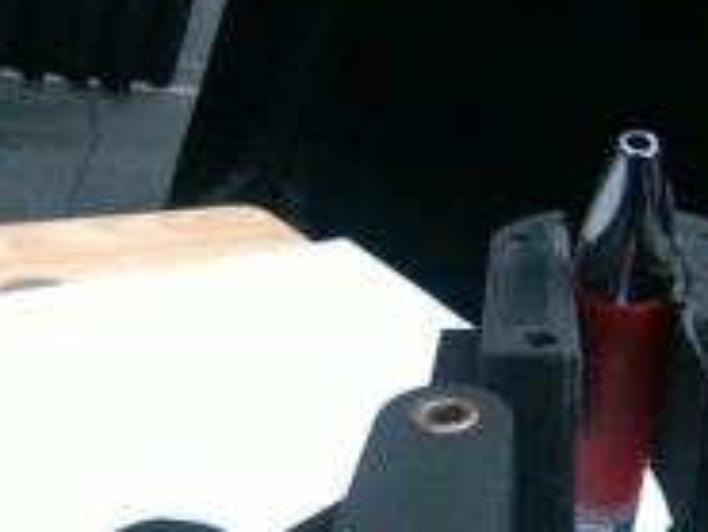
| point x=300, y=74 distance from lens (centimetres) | 152.8 |
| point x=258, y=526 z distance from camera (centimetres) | 39.4 |
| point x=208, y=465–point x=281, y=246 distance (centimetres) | 29.0 |
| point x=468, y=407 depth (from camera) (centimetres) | 7.2 |
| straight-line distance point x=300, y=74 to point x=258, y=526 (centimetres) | 122.4 |
